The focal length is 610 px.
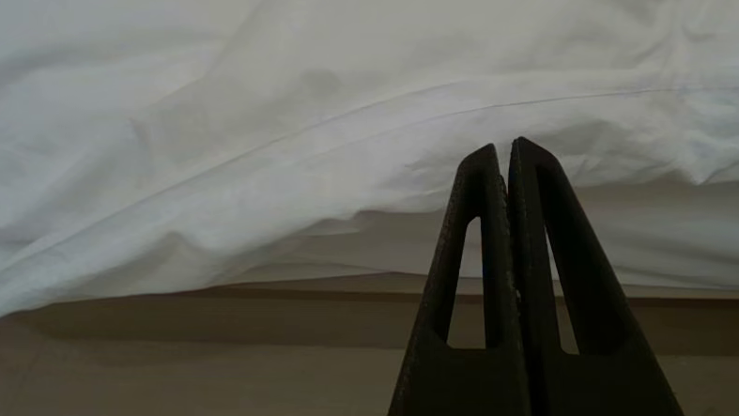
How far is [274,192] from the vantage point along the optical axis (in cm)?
29.9

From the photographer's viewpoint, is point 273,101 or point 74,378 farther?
point 74,378

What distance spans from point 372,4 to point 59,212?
223mm

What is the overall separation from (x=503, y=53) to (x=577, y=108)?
0.142 feet

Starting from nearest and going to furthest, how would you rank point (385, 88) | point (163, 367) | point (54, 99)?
1. point (385, 88)
2. point (54, 99)
3. point (163, 367)

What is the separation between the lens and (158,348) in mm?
990

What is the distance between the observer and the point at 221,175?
12.46 inches

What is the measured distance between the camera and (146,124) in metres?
0.35

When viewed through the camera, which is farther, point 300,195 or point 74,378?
point 74,378

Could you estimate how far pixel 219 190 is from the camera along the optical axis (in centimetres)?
31.6

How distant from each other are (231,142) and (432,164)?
108 mm

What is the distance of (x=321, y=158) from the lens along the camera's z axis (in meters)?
0.29

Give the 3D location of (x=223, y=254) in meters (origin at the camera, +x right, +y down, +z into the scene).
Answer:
(-0.072, 0.023, 0.319)

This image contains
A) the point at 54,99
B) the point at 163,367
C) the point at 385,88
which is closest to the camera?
the point at 385,88

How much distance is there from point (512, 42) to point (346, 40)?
78 mm

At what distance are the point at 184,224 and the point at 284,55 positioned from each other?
99 mm

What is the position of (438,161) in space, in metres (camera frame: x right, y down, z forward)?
(0.031, -0.021, 0.272)

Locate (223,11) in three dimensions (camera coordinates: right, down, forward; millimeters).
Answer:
(-88, -121, 385)

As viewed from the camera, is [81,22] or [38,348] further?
[38,348]

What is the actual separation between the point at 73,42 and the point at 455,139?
25.6 centimetres

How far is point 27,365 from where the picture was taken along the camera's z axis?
1.01 m

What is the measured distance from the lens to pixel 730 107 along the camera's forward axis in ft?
0.98

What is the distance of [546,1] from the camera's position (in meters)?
0.28
